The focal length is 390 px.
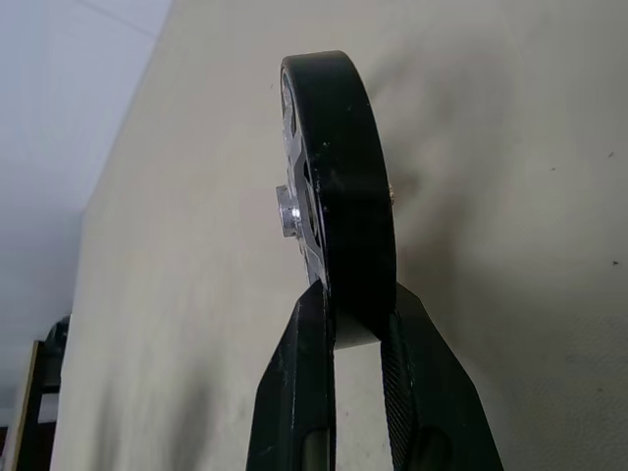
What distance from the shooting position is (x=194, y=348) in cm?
26.0

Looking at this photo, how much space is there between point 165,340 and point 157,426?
0.064m

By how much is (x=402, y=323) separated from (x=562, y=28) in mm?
88

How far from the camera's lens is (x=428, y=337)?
0.239 ft

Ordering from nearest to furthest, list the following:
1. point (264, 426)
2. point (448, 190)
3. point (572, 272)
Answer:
1. point (264, 426)
2. point (572, 272)
3. point (448, 190)

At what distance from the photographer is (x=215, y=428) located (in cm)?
21.8

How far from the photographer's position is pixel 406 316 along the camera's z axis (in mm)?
77

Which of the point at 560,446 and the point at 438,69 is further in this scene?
the point at 438,69

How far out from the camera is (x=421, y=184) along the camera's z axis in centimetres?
12.5

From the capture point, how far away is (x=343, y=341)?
0.083 m

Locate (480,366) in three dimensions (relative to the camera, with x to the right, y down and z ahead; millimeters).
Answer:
(43, 33, 97)

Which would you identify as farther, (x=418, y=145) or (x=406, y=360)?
(x=418, y=145)

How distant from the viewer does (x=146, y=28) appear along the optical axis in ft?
1.920

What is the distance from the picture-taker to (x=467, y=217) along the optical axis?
0.110m

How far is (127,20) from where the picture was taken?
569 millimetres

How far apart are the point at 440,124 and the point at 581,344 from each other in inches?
2.92

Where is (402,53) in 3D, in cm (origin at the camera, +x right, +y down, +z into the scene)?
(3.5, -6.8, 14.4)

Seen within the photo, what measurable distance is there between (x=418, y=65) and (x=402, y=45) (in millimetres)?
14

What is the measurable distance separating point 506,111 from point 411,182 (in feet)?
0.112

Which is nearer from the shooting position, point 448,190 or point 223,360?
point 448,190

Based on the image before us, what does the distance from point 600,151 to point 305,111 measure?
0.067 metres

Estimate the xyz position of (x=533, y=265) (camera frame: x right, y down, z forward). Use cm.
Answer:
(5.3, 0.7, 9.3)

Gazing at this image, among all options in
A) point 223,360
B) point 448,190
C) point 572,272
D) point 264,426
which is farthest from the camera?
point 223,360
